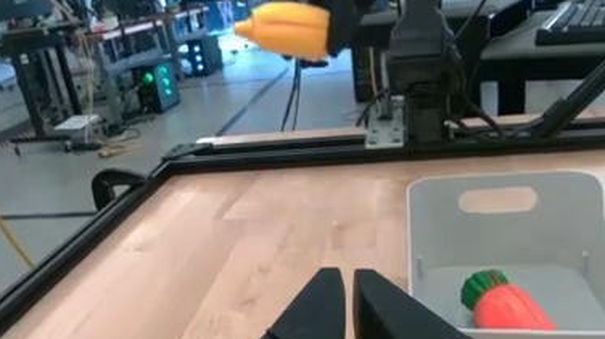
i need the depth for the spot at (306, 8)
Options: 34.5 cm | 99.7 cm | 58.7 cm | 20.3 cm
34.5 cm
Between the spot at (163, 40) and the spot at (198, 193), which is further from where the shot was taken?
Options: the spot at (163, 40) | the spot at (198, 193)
the spot at (163, 40)
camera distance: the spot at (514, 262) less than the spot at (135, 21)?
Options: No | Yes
Yes
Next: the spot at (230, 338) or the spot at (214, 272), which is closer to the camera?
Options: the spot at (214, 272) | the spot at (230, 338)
the spot at (230, 338)
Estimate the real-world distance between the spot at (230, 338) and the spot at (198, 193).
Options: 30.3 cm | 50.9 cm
30.3 cm
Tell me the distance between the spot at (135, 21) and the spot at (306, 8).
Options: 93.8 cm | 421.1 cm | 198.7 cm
421.1 cm
